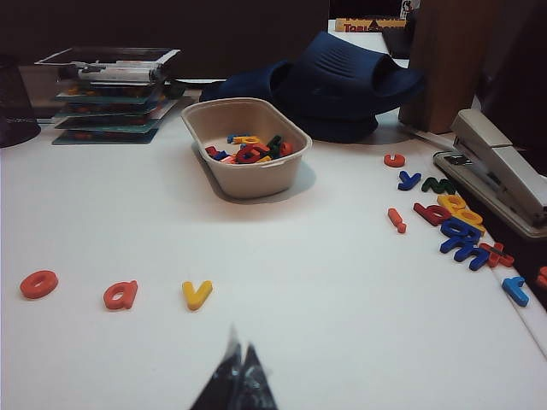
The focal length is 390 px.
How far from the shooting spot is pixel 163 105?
59.5cm

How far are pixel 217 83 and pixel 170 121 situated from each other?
4.44 inches

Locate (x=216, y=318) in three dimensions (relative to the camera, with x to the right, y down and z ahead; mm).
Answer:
(-44, 81, 276)

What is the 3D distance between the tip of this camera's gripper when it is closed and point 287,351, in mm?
169

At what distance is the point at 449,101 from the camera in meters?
0.508

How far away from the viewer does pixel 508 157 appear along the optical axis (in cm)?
36.7

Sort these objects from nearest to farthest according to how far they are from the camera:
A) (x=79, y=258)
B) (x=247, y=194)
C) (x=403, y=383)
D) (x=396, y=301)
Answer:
1. (x=403, y=383)
2. (x=396, y=301)
3. (x=79, y=258)
4. (x=247, y=194)

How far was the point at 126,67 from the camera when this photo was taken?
1.827 ft

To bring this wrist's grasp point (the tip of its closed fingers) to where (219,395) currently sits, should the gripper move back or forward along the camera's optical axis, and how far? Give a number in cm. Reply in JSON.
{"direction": "back", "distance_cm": 1.8}

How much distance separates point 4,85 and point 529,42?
2.157 ft

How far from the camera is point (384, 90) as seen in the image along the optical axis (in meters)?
0.474

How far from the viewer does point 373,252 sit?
0.333m

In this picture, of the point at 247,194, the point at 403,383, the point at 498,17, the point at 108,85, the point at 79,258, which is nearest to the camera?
the point at 403,383

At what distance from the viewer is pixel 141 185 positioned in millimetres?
429

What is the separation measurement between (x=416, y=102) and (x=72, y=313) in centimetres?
46.5

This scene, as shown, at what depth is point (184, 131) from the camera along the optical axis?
0.554 m

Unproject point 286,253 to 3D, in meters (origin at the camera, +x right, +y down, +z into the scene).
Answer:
(0.007, 0.042, 0.333)

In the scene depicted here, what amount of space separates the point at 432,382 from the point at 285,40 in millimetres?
554

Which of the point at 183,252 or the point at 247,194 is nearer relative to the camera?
the point at 183,252

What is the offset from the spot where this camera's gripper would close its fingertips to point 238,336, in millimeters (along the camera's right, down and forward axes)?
(-18, 53, 167)

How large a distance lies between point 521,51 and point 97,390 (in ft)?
1.841

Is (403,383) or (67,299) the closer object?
(403,383)

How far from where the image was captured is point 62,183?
0.435 m

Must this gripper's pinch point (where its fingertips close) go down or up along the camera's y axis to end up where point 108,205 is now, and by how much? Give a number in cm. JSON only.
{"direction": "up", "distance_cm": 3.6}

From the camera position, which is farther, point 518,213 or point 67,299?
point 518,213

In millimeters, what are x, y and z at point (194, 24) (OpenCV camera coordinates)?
(-134, -287, 624)

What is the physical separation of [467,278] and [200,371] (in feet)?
0.696
